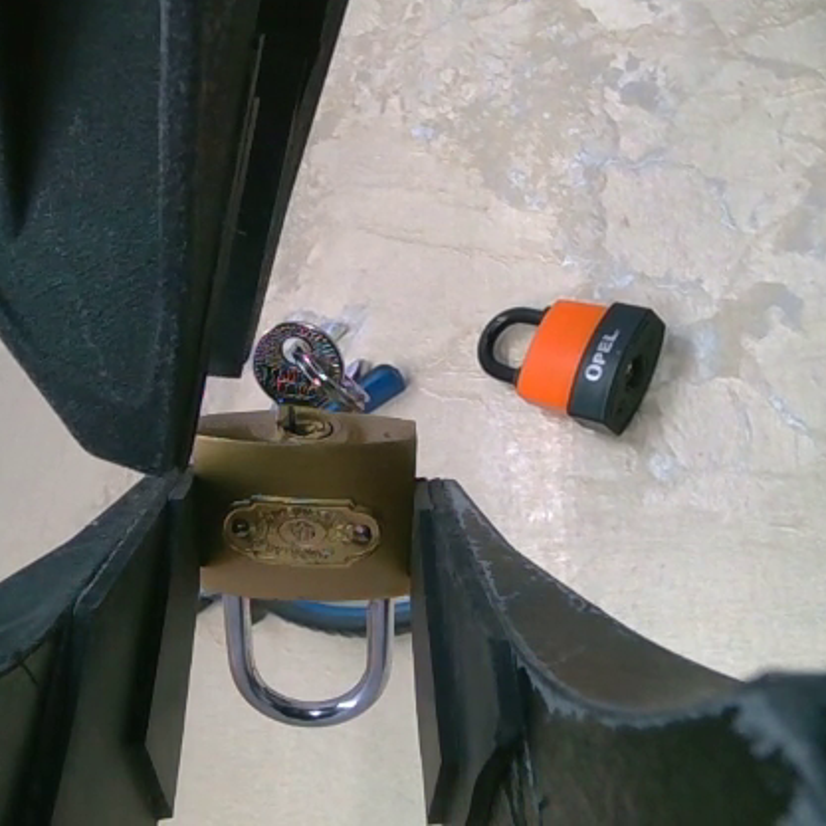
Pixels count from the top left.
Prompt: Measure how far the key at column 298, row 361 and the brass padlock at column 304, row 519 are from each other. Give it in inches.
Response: 1.0

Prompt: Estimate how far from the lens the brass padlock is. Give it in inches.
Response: 5.4

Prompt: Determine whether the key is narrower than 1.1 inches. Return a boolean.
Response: true

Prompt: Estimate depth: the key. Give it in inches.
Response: 5.3

